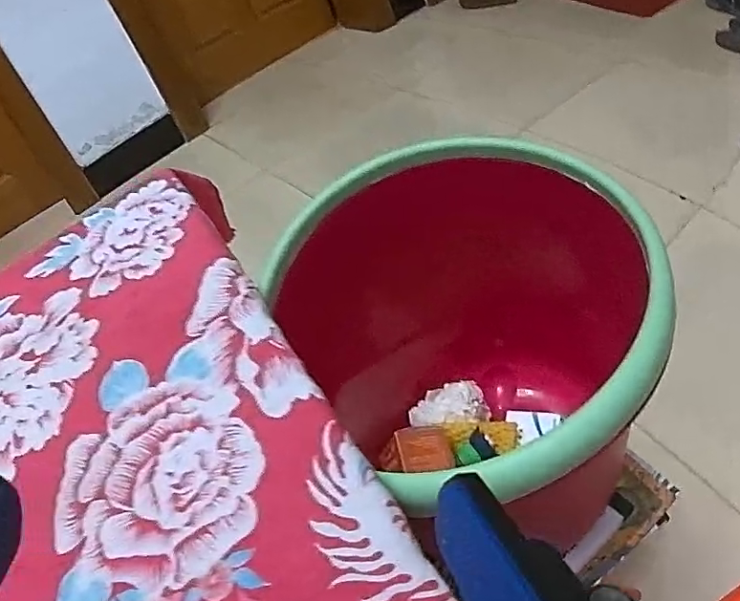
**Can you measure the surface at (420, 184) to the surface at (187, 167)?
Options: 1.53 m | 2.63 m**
1.53 m

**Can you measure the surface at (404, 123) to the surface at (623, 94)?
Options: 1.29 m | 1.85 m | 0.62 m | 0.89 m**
0.62 m

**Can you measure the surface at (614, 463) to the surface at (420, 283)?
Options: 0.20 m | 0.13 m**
0.20 m

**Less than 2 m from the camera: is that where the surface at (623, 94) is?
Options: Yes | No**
Yes

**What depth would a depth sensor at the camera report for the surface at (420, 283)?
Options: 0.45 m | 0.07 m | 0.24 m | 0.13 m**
0.45 m

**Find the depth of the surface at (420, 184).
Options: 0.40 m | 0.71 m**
0.40 m

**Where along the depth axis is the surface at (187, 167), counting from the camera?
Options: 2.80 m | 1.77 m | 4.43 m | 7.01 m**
1.77 m

